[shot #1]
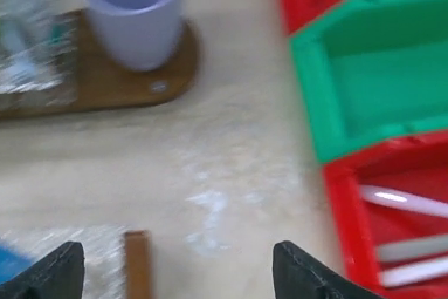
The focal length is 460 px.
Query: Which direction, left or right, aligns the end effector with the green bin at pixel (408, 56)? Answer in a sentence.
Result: To center on the green bin at pixel (408, 56), the arm must translate right.
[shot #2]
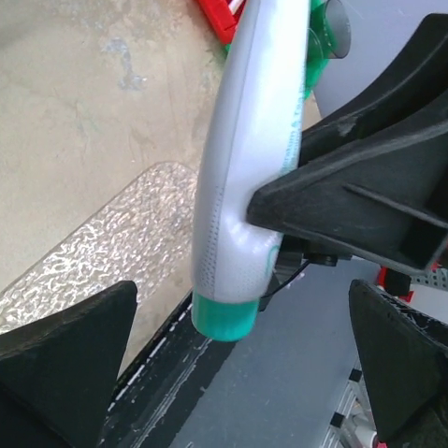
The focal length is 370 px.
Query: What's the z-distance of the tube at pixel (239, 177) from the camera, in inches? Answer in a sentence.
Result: The tube at pixel (239, 177) has a depth from the camera of 4.9 inches.
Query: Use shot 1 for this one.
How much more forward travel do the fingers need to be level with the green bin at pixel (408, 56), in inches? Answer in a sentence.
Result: Counting only the direction the gripper points, the green bin at pixel (408, 56) is ahead of the jaw tips by 11.8 inches.
